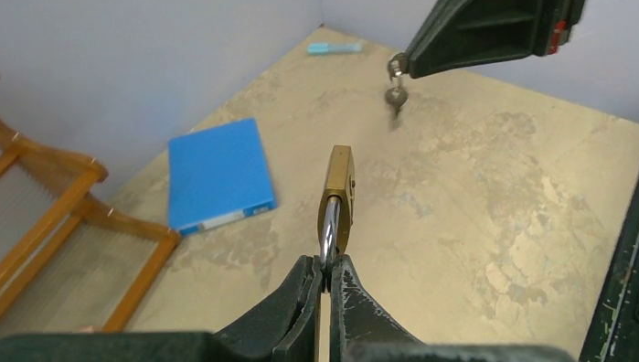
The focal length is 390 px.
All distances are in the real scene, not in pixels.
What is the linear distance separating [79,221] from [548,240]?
69.5 centimetres

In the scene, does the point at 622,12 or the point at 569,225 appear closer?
the point at 569,225

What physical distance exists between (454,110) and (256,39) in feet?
1.372

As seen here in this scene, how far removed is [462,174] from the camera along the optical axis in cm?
60.6

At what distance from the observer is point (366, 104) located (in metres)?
0.743

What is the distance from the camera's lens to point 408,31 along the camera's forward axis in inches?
32.56

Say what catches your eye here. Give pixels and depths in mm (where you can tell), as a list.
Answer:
- padlock [337, 198]: 141 mm
- small key [396, 100]

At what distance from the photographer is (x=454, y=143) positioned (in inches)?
25.65

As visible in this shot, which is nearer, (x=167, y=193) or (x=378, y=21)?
(x=167, y=193)

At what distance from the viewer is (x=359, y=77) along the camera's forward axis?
800 millimetres

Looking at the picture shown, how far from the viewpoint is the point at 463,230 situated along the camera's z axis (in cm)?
54.1

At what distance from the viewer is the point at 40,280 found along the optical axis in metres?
0.577

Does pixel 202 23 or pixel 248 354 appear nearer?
pixel 248 354

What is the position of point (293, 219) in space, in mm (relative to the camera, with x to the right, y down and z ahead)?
(-37, 59, 593)

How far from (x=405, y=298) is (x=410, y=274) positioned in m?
0.035

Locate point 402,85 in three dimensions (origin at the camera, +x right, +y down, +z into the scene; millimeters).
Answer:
(164, -186, 767)

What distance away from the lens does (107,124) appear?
0.638 m

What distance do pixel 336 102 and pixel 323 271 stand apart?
660 mm
